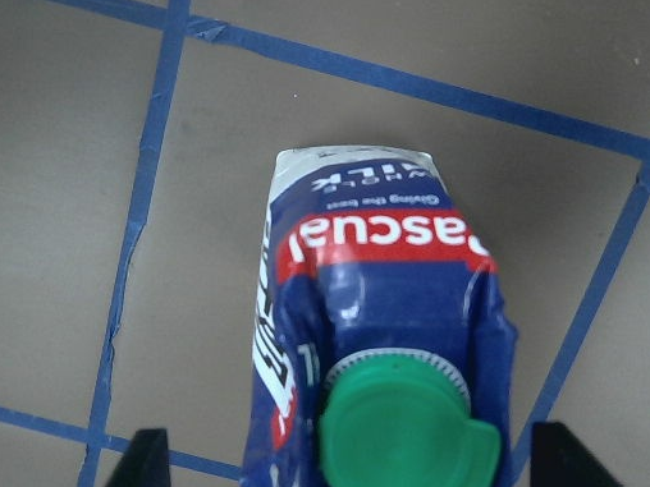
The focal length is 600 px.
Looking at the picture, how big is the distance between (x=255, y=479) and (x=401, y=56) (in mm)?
195

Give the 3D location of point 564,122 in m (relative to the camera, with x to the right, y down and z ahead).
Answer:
(0.113, -0.057, 0.283)

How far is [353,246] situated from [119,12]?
0.201 meters

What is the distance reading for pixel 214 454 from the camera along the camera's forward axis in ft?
1.148

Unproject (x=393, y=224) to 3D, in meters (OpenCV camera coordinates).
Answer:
(0.016, -0.004, 0.136)

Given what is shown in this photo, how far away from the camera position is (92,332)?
1.064ft

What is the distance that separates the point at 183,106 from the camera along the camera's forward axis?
0.283 m

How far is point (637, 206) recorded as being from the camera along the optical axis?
297 mm

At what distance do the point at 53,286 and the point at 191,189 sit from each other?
0.313 feet

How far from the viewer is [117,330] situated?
1.061 ft

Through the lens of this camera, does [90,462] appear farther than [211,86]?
Yes

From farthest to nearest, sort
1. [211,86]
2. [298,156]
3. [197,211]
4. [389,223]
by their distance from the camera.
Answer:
[197,211] → [211,86] → [298,156] → [389,223]

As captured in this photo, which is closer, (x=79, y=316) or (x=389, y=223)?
(x=389, y=223)

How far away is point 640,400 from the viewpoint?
33.3 cm

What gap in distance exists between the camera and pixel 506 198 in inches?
11.65

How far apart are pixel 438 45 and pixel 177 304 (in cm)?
18.6

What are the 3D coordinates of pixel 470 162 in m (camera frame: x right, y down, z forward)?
(0.070, -0.039, 0.290)

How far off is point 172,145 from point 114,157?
30 millimetres

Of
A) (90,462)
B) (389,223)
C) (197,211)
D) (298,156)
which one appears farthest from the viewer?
(90,462)

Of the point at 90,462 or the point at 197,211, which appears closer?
the point at 197,211

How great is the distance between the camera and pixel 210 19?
0.269 metres

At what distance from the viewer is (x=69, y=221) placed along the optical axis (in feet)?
0.994
